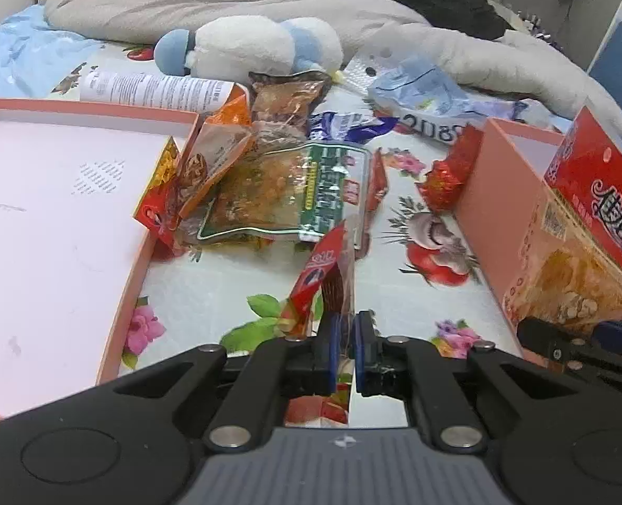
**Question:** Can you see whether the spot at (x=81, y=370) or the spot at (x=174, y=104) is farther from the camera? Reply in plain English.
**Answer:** The spot at (x=174, y=104) lies farther out.

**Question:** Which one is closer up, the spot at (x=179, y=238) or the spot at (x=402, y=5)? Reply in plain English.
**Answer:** Closer: the spot at (x=179, y=238)

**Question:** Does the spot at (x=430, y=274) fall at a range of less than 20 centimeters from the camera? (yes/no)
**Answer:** no

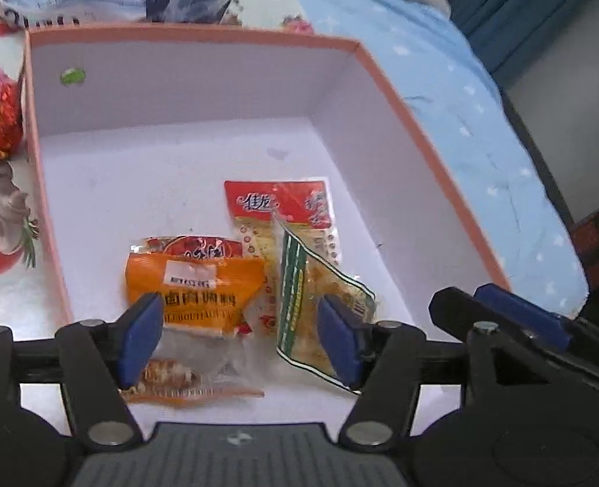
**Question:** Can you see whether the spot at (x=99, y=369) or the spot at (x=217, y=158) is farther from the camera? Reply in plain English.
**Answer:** The spot at (x=217, y=158) lies farther out.

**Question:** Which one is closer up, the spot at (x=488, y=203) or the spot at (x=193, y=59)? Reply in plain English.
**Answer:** Closer: the spot at (x=193, y=59)

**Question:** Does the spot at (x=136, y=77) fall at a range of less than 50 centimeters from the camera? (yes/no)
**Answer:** yes

